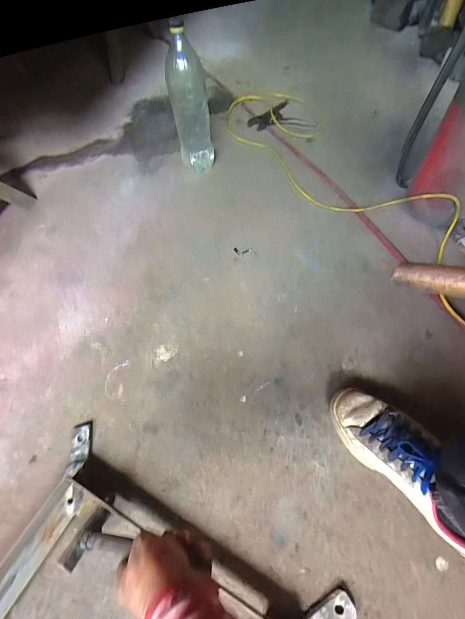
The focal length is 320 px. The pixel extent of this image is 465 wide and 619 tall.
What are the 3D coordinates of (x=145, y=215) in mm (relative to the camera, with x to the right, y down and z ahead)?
(-235, -254, 864)

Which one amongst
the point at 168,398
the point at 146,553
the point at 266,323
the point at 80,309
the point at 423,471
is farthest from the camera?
the point at 80,309

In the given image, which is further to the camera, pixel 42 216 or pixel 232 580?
pixel 42 216

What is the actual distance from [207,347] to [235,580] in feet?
1.20

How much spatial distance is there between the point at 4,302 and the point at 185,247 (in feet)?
1.45

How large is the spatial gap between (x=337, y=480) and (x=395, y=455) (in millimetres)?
105

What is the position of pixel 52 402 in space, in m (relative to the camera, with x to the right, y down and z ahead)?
(-0.342, 0.177, 0.606)

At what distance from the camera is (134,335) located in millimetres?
681

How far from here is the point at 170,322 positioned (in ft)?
2.28

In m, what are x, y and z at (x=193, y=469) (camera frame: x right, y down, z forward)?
(-0.065, 0.264, 0.526)

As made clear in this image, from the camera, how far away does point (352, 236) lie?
741 millimetres

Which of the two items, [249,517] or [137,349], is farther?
[137,349]

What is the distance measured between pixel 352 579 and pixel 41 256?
918 mm

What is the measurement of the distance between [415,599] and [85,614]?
448 millimetres

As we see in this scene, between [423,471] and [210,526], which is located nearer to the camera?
[423,471]

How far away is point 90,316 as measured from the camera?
711 millimetres

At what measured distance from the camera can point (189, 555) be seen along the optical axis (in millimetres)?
301

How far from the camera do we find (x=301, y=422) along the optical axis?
1.795 ft

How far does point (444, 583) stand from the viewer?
433 millimetres

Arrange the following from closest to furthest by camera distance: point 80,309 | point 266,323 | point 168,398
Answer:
point 168,398, point 266,323, point 80,309

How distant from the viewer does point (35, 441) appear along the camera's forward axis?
56.7 centimetres

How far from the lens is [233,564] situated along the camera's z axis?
1.497ft

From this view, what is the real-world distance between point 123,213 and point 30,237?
0.852ft
